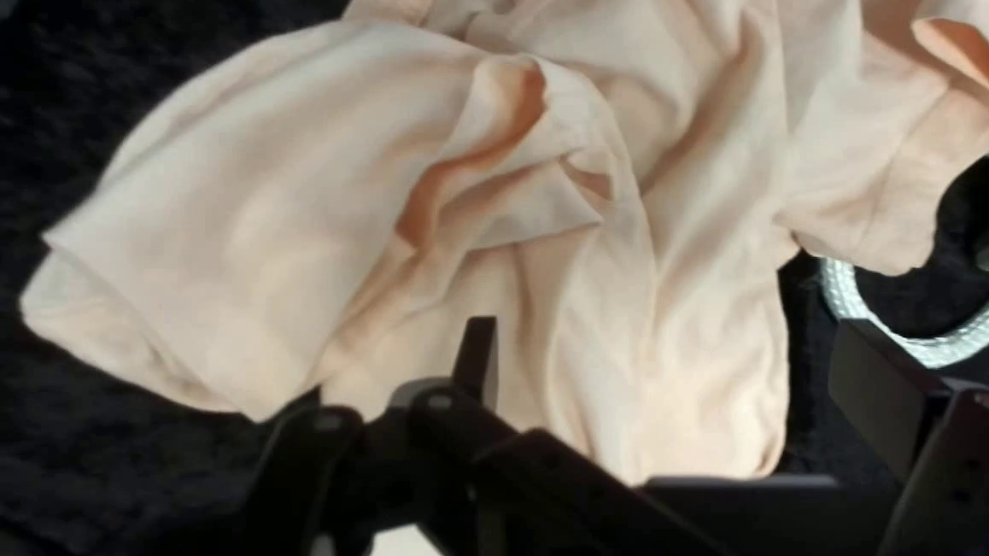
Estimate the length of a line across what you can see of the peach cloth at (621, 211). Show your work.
True span ≈ 27.7 cm
Endpoints: (74, 211), (934, 211)
Apparent span = 934 − 74 = 860 px
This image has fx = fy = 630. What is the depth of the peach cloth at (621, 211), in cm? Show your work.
Distance from the camera = focal length × true span ÷ apparent span = 630 × 27.7 ÷ 860 = 20.3 cm
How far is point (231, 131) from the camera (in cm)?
17.3
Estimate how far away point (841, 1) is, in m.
0.216
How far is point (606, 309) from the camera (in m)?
0.225
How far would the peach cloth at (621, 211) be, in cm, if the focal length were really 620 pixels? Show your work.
Distance from the camera = focal length × true span ÷ apparent span = 620 × 27.7 ÷ 860 = 20.0 cm
